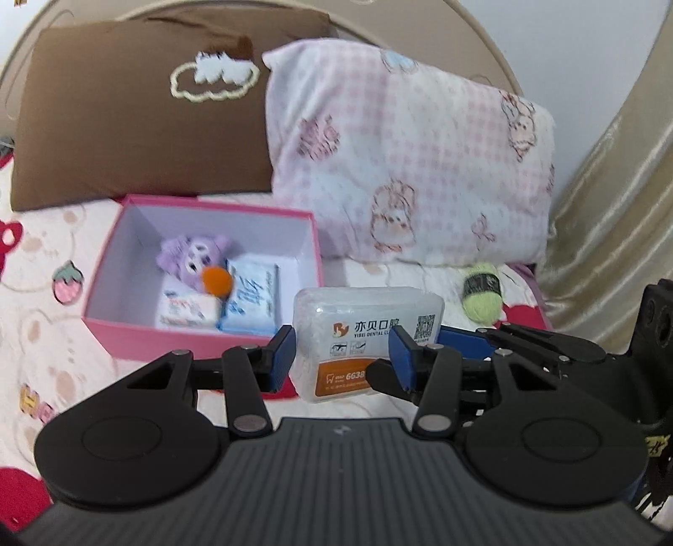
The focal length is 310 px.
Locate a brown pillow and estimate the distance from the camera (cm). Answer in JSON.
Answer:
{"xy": [139, 125], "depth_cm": 41.8}

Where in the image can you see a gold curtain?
[609,231]

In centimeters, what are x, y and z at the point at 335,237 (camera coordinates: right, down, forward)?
(-0.7, -3.6, 52.2)

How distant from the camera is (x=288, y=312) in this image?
0.46m

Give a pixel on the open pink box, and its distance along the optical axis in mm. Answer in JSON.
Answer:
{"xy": [201, 340], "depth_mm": 302}

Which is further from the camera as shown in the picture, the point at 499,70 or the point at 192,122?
the point at 499,70

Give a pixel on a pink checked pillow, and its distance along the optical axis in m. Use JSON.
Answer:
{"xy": [421, 159], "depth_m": 0.526}

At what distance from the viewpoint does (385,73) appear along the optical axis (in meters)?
0.46

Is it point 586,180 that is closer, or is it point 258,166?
point 258,166

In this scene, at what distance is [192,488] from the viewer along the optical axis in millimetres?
40

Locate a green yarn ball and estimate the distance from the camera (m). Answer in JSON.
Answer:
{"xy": [482, 297], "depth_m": 0.531}

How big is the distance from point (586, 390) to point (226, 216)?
17.87 inches

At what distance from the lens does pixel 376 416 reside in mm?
386

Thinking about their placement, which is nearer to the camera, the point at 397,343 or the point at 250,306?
the point at 397,343

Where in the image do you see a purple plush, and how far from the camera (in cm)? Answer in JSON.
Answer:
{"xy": [189, 256], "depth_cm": 42.5}

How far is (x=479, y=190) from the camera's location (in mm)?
572

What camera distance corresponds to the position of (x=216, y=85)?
43.1cm

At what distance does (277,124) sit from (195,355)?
367 millimetres

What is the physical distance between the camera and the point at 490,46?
493mm

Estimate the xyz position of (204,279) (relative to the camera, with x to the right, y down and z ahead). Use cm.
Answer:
(-18.5, 2.8, 40.3)

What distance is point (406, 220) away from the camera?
1.789 feet

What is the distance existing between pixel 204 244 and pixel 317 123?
10.04 inches

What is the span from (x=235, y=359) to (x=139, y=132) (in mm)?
514
